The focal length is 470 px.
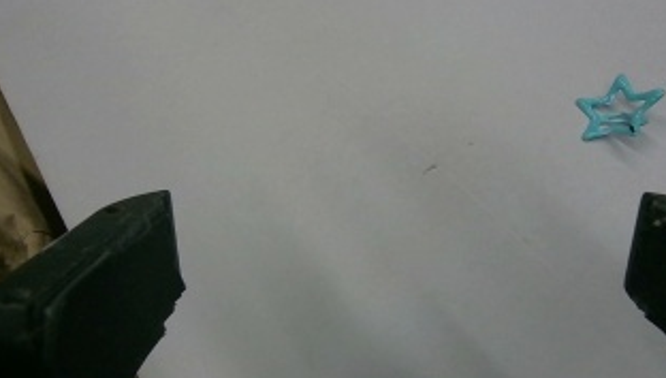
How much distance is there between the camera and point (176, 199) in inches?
7.28

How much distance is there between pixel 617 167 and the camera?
6.25 inches

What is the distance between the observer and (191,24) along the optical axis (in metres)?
0.24

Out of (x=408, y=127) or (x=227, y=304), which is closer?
(x=227, y=304)

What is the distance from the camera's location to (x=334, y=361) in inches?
5.65

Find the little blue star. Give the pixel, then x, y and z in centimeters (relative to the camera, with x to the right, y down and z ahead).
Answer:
(617, 107), at (10.9, -3.1, 17.0)

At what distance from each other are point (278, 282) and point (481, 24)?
0.475 feet

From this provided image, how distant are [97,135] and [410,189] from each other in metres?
0.14

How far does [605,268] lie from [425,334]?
6.1 centimetres

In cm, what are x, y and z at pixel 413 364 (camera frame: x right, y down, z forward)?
(2.4, 5.3, 13.9)

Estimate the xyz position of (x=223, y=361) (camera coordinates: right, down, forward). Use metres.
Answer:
(-0.034, 0.055, 0.150)

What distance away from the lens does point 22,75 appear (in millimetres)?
240

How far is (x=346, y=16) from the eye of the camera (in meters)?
0.22

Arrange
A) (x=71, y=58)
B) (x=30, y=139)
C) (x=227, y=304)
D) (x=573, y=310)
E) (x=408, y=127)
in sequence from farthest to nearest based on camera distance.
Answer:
(x=71, y=58) → (x=30, y=139) → (x=408, y=127) → (x=227, y=304) → (x=573, y=310)

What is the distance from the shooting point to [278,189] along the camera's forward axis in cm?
17.9

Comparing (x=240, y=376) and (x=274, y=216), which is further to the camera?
(x=274, y=216)

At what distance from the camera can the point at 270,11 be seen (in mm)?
234

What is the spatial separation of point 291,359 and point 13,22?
0.25 meters
